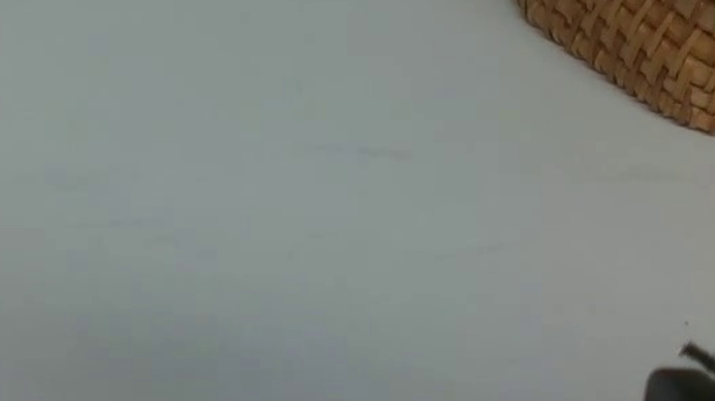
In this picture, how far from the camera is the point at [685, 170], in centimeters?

30

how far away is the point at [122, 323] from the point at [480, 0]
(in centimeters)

14

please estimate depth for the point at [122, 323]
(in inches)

9

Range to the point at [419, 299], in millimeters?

253

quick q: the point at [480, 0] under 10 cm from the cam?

no

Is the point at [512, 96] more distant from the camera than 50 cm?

no

